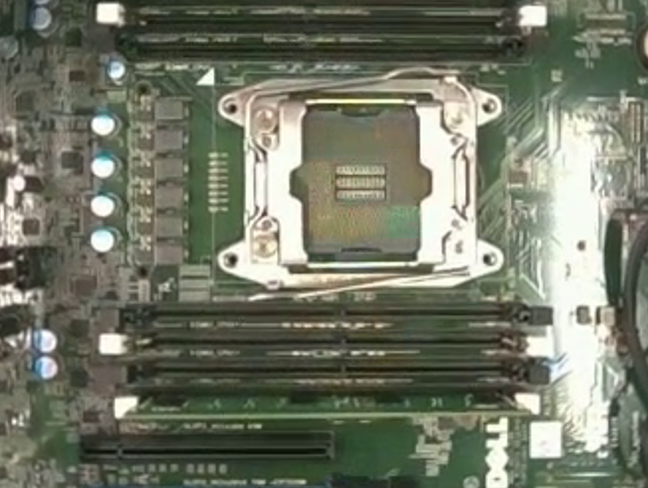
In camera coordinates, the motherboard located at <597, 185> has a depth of eleven inches.
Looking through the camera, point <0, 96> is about eleven inches away.
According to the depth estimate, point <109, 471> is twelve inches from the camera.
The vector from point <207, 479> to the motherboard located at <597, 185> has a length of seven inches.
